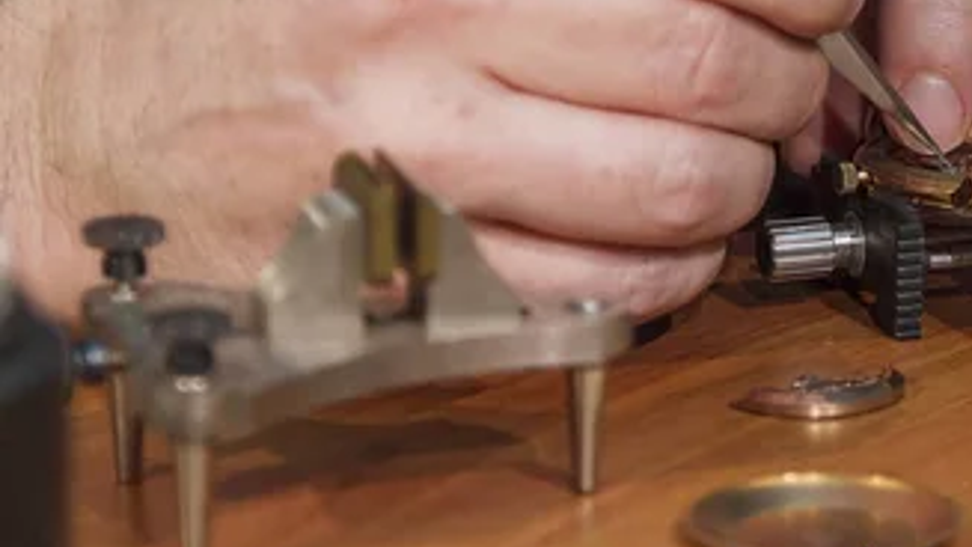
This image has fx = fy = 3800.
> At what distance from the camera does the metal clamp stand at [322, 334] appear? Tell me briefly.
Around 53 cm.
